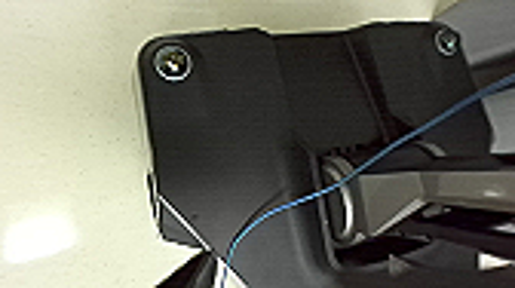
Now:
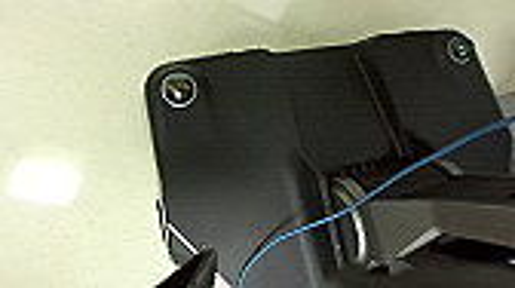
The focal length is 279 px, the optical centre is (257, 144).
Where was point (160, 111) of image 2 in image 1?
[154, 84]
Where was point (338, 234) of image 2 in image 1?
[326, 209]
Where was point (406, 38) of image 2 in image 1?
[397, 27]
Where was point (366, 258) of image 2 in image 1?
[352, 232]
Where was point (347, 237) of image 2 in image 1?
[335, 212]
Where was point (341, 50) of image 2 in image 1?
[335, 36]
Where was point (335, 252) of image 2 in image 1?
[323, 228]
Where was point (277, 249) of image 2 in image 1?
[265, 225]
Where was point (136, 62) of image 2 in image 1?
[126, 39]
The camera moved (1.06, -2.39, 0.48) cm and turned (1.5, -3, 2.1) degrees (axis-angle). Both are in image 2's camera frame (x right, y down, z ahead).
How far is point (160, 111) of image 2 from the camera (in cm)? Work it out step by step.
Match in image 1: (154, 84)
Lens distortion: small
Without the rotation = (154, 84) rotated by (-1.5, 3, -2.1) degrees = (169, 96)
Parallax in y = 96 - 111 = -15 px
Pixels from centre = 96 - 144 = -48 px
Depth = (focal length * move down - pixels from centre * move ahead) / parallax = (279 * (-2.39) - (-48) * 0.48) / (-15) = (-666.81 - (-23.04)) / (-15) = -643.77 / (-15) = 42.9 cm
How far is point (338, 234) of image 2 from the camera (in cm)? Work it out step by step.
Match in image 1: (326, 209)
Lens distortion: small
Without the rotation = (326, 209) rotated by (-1.5, 3, -2.1) degrees = (345, 215)
Parallax in y = 215 - 234 = -19 px
Pixels from centre = 215 - 144 = 71 px
Depth = (focal length * move down - pixels from centre * move ahead) / parallax = (279 * (-2.39) - 71 * 0.48) / (-19) = (-666.81 - 34.08) / (-19) = -700.89 / (-19) = 36.9 cm
